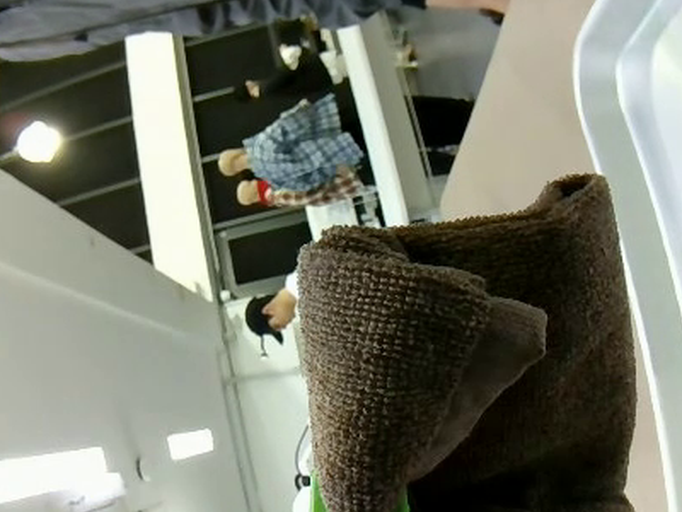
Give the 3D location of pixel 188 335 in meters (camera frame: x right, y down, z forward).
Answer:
(-1.297, 0.661, 5.145)

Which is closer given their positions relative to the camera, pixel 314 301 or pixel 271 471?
pixel 314 301

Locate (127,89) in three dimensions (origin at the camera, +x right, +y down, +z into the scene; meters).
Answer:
(-2.034, -1.625, 5.608)

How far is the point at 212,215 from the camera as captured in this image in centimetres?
579.7

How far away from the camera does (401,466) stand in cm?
11.5

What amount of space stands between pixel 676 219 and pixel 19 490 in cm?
266.2

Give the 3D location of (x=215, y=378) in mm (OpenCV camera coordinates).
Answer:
(-1139, 1095, 5489)

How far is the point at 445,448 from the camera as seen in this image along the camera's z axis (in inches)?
4.84

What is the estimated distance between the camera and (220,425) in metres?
5.28

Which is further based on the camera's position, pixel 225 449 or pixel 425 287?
pixel 225 449

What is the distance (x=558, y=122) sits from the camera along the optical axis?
1.609 ft

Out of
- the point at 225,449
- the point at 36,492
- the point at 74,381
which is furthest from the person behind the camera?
the point at 225,449

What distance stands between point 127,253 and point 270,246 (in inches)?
67.42

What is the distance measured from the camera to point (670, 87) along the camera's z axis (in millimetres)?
305

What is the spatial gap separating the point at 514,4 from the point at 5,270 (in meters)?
2.76

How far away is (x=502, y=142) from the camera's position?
0.67 m

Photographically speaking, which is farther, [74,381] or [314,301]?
[74,381]

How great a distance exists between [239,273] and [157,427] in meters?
2.07

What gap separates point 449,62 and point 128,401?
9.836ft

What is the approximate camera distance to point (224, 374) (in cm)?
549.6

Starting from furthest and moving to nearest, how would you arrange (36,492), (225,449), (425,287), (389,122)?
(225,449) > (36,492) > (389,122) > (425,287)

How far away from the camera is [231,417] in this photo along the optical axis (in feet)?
17.81

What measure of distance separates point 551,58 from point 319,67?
4.61 metres
